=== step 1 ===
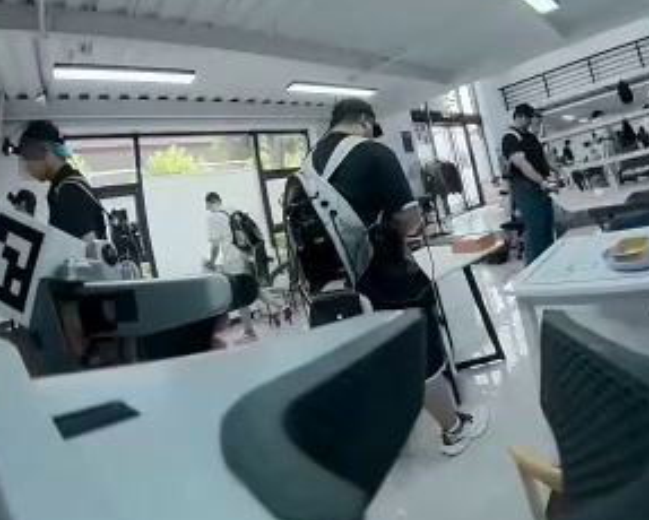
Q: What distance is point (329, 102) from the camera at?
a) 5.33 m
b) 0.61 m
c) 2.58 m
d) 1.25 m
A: a)
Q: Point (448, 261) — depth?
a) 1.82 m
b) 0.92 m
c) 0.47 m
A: a)
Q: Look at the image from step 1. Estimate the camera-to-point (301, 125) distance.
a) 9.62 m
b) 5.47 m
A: b)
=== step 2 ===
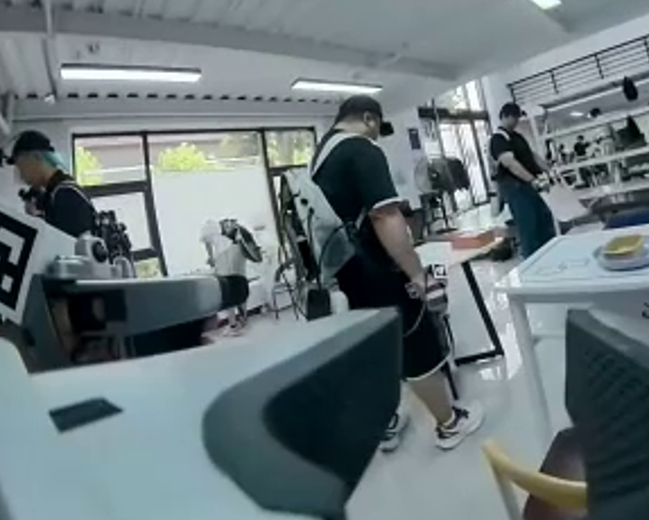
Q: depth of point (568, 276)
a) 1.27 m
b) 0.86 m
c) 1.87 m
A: b)
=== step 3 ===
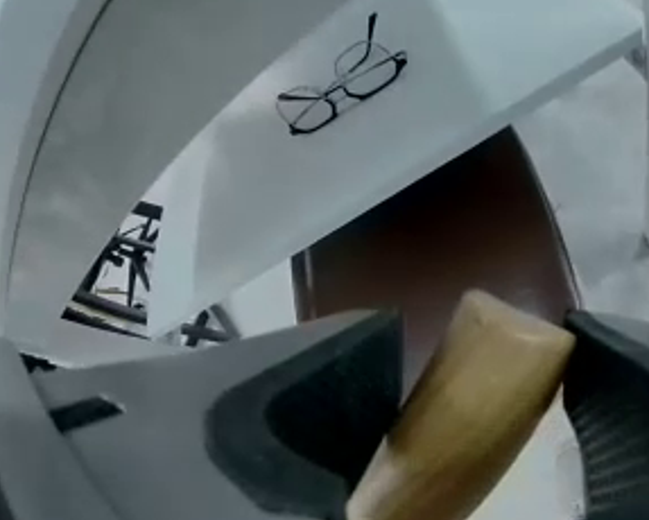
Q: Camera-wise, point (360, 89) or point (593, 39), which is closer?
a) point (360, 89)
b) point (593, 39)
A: b)
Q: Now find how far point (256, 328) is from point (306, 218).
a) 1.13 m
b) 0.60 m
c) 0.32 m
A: a)
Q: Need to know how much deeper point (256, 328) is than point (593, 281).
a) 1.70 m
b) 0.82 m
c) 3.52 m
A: b)
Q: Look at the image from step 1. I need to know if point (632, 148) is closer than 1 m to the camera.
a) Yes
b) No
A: b)
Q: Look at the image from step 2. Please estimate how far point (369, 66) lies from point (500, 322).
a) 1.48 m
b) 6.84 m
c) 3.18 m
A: c)
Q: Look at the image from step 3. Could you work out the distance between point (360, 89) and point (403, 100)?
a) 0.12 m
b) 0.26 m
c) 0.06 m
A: c)
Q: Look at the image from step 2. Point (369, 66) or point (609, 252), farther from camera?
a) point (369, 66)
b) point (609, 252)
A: a)
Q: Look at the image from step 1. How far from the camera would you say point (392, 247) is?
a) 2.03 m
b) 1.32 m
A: b)
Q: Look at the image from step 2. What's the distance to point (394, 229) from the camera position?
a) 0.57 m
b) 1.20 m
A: b)
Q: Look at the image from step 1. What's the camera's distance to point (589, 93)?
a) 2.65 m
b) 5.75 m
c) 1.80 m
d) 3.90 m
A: a)
